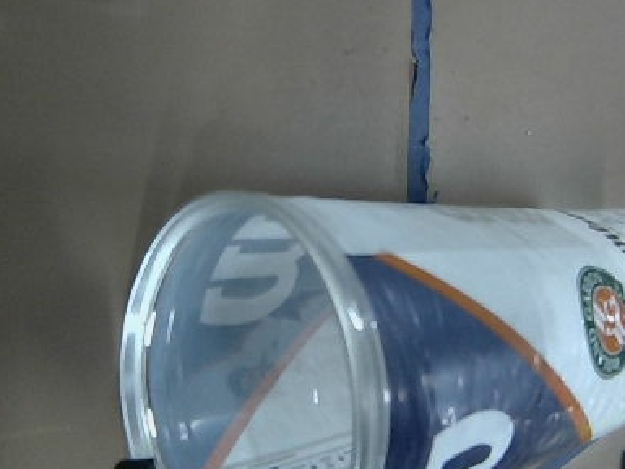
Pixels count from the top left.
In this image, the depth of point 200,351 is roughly 18.1 centimetres.
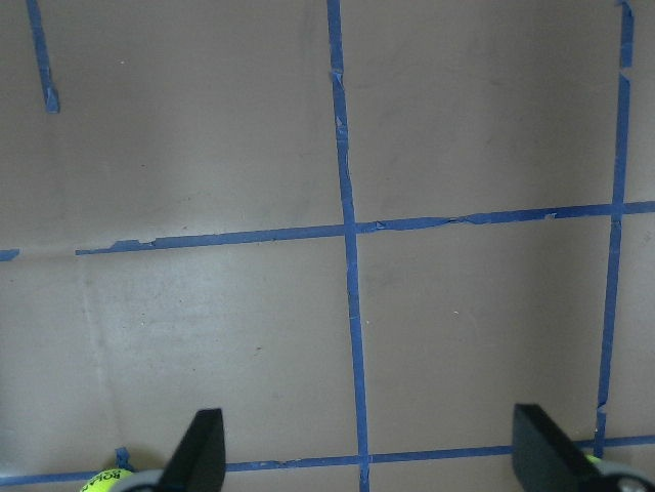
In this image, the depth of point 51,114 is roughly 40.2 centimetres.
